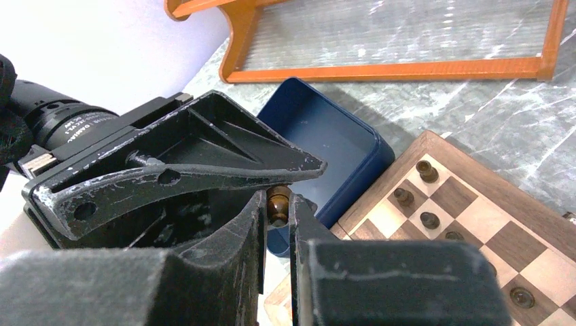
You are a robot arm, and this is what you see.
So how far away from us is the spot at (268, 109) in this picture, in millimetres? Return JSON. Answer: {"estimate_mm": 432}
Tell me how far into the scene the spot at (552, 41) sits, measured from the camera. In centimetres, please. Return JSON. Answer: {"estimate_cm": 26.2}
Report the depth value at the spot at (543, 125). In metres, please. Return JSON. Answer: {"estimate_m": 0.279}
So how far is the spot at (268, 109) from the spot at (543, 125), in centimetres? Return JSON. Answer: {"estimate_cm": 31.8}
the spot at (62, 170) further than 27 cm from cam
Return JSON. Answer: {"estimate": false}
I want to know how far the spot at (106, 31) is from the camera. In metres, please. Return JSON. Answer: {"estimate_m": 0.570}
